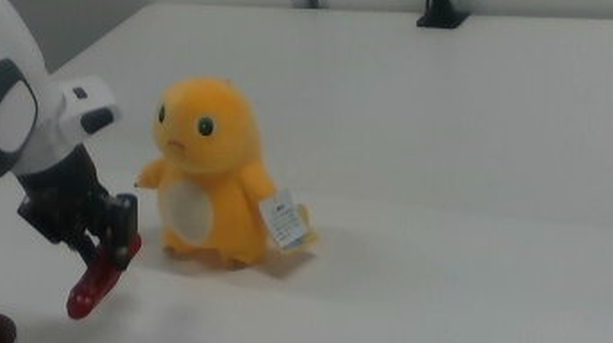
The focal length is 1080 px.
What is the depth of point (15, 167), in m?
1.049
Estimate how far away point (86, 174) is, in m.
1.094
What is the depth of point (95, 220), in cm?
113.6
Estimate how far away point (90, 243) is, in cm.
120.3
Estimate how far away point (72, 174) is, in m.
1.077
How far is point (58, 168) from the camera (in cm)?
106.6
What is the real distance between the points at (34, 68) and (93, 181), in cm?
14.8
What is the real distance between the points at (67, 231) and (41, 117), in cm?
17.1
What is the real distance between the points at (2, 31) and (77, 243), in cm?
29.4
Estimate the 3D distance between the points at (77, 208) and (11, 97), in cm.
20.3
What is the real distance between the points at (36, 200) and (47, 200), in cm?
1.4
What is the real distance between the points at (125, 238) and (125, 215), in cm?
3.9
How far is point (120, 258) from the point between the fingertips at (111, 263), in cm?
3.2
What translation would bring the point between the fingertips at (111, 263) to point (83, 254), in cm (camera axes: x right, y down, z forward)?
-2.9, -1.0, -1.7
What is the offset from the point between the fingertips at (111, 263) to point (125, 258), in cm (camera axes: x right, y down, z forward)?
2.0, -0.6, -2.9
